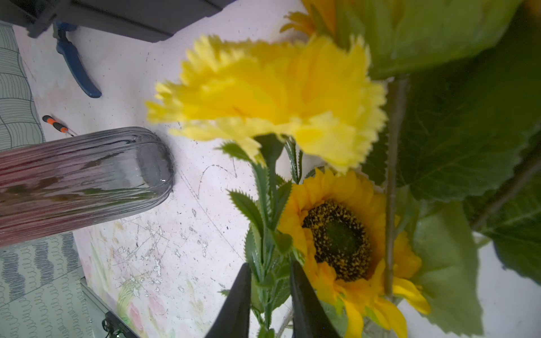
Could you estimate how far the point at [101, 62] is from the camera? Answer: Somewhere near 0.29 metres.
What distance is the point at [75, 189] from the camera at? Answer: 0.17 metres from the camera.
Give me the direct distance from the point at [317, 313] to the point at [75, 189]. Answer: Best guess: 0.22 metres.
